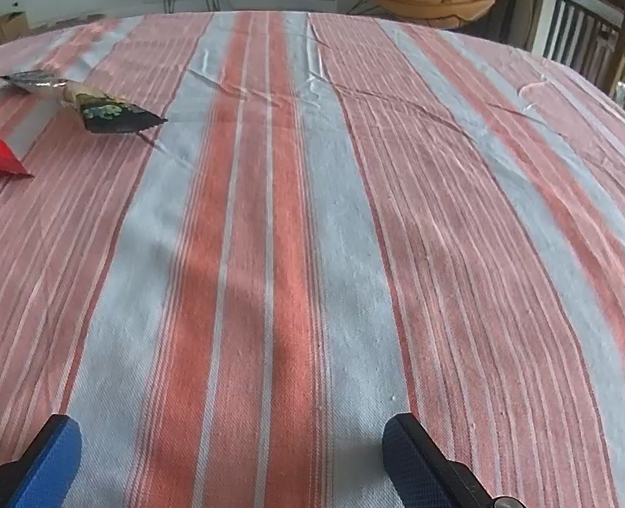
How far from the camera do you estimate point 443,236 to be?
195mm

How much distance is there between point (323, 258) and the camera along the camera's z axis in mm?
175

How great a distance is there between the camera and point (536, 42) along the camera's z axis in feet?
6.035

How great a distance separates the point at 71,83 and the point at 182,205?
163 millimetres

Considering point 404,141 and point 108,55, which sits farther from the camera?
point 108,55

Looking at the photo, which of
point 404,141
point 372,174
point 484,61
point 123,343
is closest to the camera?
point 123,343

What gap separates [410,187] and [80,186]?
0.172 m

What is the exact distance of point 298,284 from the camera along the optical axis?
0.163m

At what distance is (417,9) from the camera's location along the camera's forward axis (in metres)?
1.565

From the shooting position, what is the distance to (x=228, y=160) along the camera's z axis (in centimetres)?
21.7

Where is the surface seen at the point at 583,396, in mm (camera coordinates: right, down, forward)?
(116, 52, 143)

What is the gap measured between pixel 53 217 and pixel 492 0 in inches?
79.56

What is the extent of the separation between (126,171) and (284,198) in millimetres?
85

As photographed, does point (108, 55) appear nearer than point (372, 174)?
No

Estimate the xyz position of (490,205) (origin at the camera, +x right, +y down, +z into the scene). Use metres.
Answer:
(0.099, -0.028, 0.219)

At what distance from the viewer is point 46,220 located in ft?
0.574

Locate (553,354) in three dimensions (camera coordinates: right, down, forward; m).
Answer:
(0.104, 0.037, 0.155)

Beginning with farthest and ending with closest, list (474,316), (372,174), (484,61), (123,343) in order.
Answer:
(484,61)
(372,174)
(474,316)
(123,343)

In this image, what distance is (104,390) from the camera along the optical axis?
121 mm

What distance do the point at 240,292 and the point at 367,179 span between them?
0.324ft

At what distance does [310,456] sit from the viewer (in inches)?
4.60

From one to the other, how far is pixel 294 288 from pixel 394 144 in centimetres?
13.2

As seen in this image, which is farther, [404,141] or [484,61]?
[484,61]
